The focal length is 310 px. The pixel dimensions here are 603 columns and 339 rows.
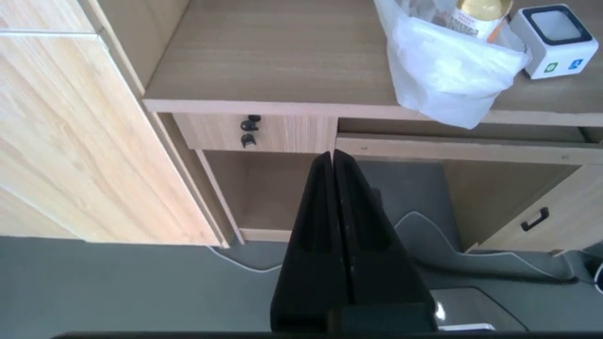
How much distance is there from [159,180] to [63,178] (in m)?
0.235

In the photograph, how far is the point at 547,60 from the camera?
0.513 meters

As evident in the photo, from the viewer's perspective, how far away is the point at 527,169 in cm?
79.8

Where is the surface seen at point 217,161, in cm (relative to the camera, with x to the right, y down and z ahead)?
(-20.8, -3.5, 78.8)

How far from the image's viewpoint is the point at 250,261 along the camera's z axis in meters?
1.119

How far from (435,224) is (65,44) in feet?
3.867

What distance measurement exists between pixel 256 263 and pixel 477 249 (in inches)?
29.90

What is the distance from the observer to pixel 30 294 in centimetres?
106.4

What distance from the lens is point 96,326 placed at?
1.001 meters

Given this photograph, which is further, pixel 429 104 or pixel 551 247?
pixel 551 247

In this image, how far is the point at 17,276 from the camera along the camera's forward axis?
1102 mm

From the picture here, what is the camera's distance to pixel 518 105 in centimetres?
50.8

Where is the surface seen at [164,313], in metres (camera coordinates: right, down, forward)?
(-0.444, 0.451, 1.023)

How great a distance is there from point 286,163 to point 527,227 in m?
0.785

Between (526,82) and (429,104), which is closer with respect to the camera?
(429,104)

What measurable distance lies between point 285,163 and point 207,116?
65.8cm

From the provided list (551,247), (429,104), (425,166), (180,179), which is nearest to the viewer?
(429,104)

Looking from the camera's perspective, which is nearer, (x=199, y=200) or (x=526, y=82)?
(x=526, y=82)

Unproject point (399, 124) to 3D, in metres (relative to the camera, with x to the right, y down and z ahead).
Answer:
(0.195, -0.099, 0.609)

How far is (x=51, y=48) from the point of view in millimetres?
448

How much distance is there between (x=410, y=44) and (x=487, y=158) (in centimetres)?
31.8

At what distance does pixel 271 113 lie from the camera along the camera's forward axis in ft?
1.723

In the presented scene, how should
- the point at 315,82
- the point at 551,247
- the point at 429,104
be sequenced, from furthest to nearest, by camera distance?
the point at 551,247 → the point at 315,82 → the point at 429,104
